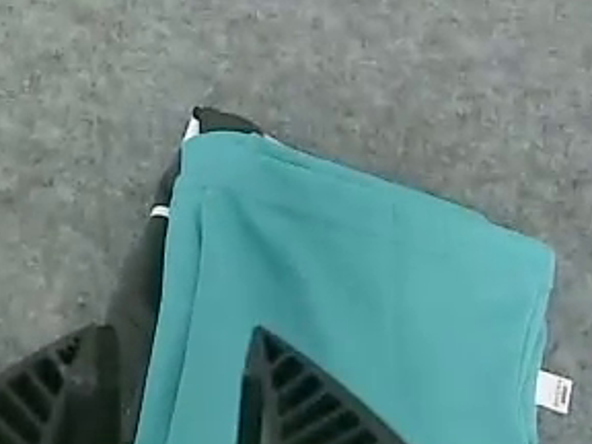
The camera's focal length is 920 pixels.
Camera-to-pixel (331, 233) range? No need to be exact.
roughly 37 centimeters
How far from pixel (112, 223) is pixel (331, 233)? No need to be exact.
roughly 9 centimeters
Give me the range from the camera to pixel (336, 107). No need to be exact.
roughly 44 centimeters
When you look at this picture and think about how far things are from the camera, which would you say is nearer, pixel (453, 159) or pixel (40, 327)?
pixel (40, 327)
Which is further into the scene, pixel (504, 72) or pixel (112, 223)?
pixel (504, 72)
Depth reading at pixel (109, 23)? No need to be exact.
roughly 41 centimeters
